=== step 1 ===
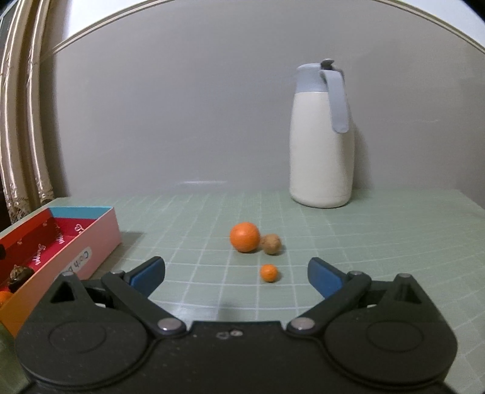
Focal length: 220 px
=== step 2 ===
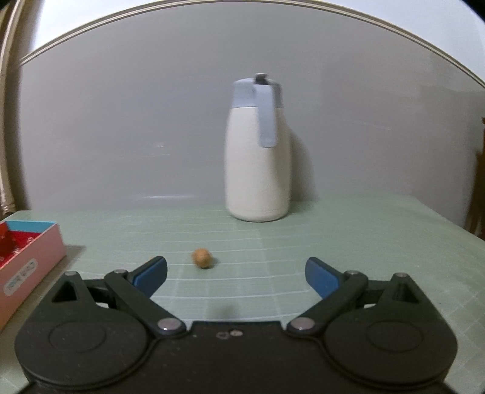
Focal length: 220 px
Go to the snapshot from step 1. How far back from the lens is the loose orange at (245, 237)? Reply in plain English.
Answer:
From where the picture was taken, the loose orange at (245, 237) is about 0.279 metres away.
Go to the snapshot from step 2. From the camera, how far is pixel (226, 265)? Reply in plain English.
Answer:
Judging by eye, pixel (226, 265) is 0.297 metres from the camera.
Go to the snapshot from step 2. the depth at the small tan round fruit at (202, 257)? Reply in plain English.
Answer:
The distance between the lens and the small tan round fruit at (202, 257) is 0.282 metres.
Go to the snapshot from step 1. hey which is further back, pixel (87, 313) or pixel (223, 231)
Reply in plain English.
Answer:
As for pixel (87, 313) and pixel (223, 231), the farther away is pixel (223, 231).
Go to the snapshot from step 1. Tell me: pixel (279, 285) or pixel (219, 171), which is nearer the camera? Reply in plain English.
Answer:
In the comparison between pixel (279, 285) and pixel (219, 171), the closer to the camera is pixel (279, 285).
